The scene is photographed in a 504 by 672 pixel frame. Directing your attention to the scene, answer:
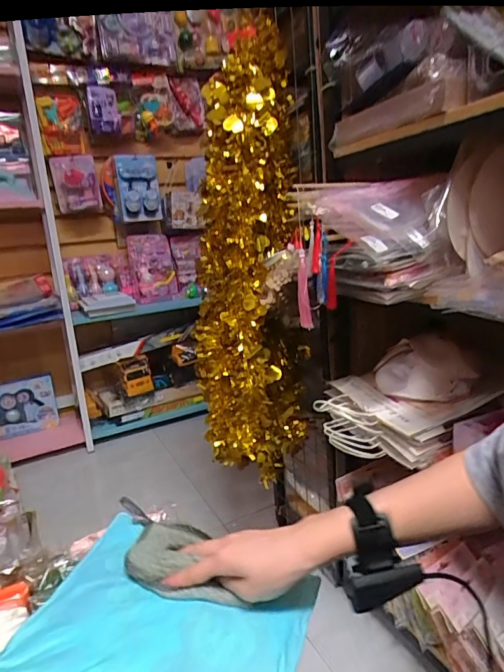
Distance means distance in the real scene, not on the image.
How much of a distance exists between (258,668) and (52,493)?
2.048 m

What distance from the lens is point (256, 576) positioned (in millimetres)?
402

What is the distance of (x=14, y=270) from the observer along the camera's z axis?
8.263 ft

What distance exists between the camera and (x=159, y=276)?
8.339ft

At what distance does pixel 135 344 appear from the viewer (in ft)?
7.625

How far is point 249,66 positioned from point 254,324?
53.1cm

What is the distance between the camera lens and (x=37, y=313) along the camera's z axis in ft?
6.509

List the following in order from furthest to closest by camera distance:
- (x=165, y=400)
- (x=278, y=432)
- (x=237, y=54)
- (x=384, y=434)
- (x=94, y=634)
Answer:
(x=165, y=400) > (x=278, y=432) > (x=237, y=54) > (x=384, y=434) > (x=94, y=634)

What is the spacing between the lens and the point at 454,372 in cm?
81.5

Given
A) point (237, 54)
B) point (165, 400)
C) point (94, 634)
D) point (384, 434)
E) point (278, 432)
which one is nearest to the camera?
point (94, 634)

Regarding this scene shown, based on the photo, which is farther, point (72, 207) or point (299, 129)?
point (72, 207)

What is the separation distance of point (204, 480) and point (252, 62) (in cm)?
169.2

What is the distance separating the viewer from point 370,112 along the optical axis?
2.386 feet

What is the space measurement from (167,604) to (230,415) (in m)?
0.593

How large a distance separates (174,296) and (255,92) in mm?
1811

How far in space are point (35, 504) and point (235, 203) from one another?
6.041ft

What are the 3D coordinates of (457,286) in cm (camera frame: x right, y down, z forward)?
(29.9, -7.3, 64.0)

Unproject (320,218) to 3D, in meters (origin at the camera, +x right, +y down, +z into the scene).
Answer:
(0.113, -0.195, 0.725)

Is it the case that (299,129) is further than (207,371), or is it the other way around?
(207,371)

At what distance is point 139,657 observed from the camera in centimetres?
37.0

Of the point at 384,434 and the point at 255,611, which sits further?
the point at 384,434

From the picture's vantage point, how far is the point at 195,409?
7.943 ft

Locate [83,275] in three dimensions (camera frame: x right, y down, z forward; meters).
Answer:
(-0.975, -0.351, 2.539)
